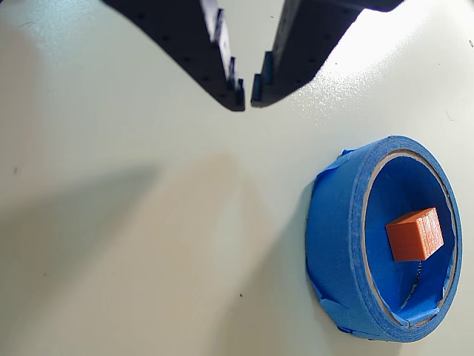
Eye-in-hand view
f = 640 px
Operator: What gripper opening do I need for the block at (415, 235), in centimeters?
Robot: 1.5 cm
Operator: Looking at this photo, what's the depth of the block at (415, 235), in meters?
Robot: Around 0.179 m.
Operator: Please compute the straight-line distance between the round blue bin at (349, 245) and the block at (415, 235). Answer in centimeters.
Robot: The distance is about 3.0 cm.
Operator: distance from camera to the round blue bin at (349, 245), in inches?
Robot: Its depth is about 6.2 in.
